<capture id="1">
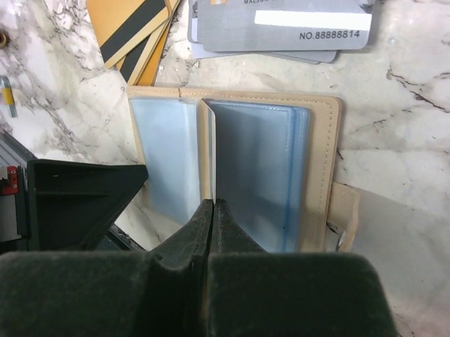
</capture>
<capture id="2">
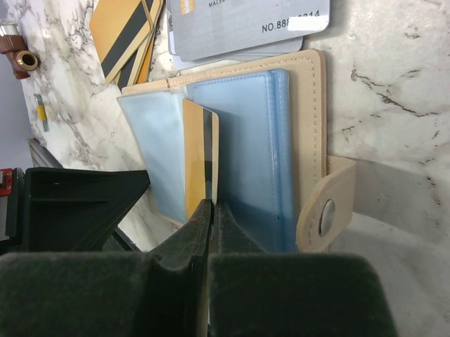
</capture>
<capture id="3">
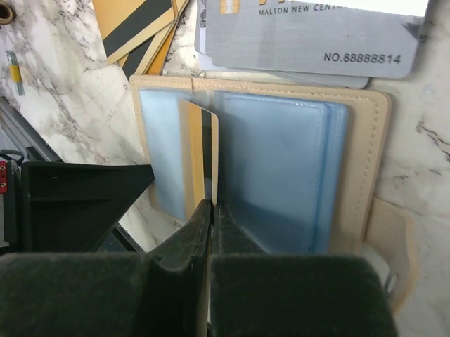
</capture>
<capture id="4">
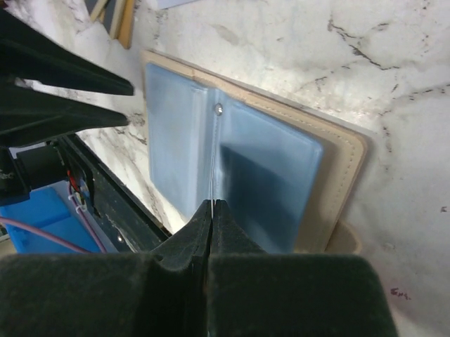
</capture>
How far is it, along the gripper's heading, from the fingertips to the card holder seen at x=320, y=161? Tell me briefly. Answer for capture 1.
The card holder seen at x=320, y=161 is 0.7 centimetres ahead.
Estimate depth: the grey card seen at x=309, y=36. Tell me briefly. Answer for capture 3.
I'd estimate 10.2 centimetres.
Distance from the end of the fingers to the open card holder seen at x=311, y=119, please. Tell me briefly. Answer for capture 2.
6.9 centimetres in a straight line.
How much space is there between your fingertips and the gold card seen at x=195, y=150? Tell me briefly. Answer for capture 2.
Close to 3.3 centimetres.
